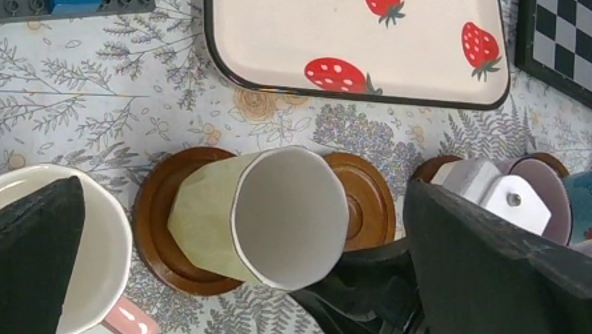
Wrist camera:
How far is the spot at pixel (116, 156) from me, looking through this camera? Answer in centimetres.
40.4 cm
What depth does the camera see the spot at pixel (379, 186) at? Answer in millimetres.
517 mm
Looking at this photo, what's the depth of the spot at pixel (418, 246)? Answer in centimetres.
14.4 cm
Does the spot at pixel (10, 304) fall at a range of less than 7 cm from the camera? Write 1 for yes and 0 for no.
0
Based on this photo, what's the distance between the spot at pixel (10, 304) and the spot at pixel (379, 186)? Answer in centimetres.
43.4 cm
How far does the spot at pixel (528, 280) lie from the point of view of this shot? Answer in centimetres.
9.2 cm
